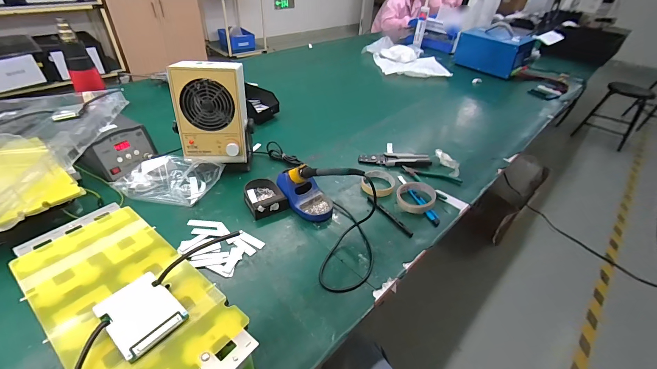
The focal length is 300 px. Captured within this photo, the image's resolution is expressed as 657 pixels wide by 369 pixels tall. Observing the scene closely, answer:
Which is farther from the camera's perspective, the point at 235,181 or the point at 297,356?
the point at 235,181

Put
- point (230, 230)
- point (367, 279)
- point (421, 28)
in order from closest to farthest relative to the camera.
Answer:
point (367, 279), point (230, 230), point (421, 28)

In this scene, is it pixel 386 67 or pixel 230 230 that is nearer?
pixel 230 230

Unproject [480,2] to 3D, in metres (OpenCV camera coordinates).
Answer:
(0.672, -0.809, 1.334)

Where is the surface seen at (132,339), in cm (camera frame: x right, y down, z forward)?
(-18.7, 14.8, 28.7)

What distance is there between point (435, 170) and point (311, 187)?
1.155 ft

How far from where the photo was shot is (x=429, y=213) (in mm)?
670

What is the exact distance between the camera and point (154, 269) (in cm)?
36.6

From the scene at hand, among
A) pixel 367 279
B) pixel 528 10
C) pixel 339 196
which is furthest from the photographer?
pixel 528 10

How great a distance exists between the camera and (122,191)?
653mm

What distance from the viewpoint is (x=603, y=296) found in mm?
1363

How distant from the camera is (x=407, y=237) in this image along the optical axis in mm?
614

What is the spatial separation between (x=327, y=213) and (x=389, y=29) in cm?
169.8

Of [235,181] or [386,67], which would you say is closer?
[235,181]

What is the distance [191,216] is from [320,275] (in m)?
0.299

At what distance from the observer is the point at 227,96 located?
643mm

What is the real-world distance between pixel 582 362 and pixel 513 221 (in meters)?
0.576

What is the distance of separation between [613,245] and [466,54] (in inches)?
58.47

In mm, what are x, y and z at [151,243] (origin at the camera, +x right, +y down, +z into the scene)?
(-232, 77, 394)

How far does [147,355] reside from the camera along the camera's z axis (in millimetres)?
288

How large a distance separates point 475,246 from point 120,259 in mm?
1699

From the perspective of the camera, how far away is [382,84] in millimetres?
1286

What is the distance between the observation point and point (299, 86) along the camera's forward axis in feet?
4.580
